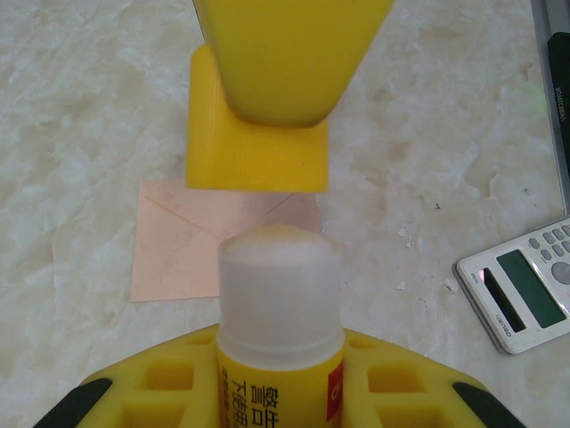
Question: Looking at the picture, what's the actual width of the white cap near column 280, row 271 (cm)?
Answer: My estimate is 2 centimetres.

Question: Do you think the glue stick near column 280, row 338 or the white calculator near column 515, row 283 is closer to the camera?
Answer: Pretty sure it's the glue stick.

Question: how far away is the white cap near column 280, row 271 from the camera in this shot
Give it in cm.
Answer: Looks like 6 centimetres.

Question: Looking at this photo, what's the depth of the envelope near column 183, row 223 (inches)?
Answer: The envelope near column 183, row 223 sits about 12 inches away.

